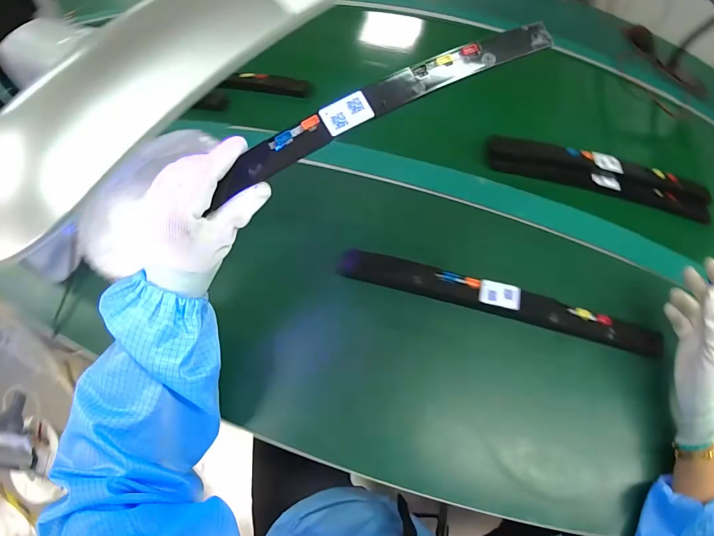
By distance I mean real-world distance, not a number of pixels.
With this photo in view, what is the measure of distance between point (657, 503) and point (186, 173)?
0.477 metres

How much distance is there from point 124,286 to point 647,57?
98.0 cm

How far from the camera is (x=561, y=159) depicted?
0.437 metres

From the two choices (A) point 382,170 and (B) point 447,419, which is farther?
(A) point 382,170

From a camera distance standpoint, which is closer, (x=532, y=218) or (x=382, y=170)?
(x=532, y=218)

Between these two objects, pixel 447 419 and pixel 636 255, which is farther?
pixel 636 255

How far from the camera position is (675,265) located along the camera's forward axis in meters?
0.373

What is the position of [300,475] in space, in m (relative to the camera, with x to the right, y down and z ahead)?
(-0.084, 0.305, 0.550)

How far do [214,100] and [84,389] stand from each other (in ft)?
1.365

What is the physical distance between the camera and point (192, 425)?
32.2cm

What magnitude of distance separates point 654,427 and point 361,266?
0.344 meters

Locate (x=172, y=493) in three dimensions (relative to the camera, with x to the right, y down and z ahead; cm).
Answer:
(-16.1, 18.9, 28.8)

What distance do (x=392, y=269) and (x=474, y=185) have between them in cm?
14.1

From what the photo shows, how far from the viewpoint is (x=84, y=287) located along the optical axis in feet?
1.384

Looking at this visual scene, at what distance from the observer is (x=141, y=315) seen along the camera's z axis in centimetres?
27.3

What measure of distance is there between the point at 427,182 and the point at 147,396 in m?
0.346

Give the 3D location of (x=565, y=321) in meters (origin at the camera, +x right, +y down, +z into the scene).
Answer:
(0.198, 0.046, 0.352)

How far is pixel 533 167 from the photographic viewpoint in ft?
1.467

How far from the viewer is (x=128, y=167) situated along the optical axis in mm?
419

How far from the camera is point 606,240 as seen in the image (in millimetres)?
385

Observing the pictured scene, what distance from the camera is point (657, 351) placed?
1.093 ft
